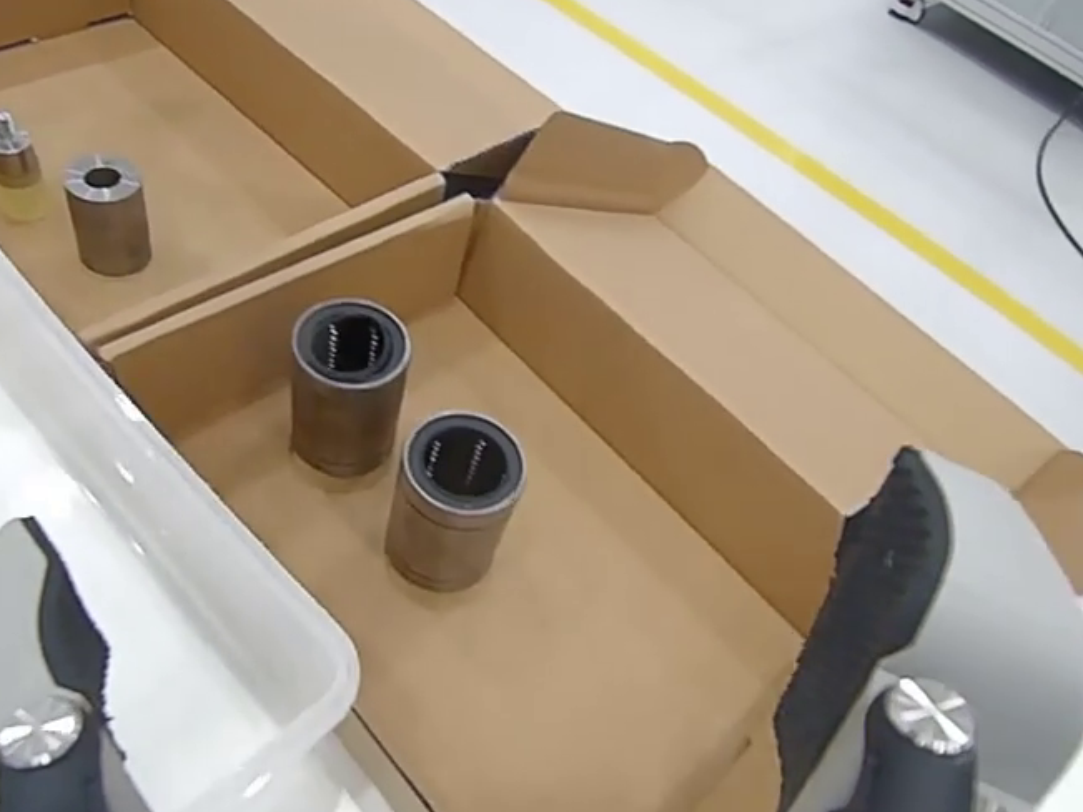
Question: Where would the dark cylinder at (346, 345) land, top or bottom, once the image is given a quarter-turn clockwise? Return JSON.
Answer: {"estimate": "top"}

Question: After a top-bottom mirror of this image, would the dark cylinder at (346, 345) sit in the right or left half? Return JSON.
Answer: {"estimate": "left"}

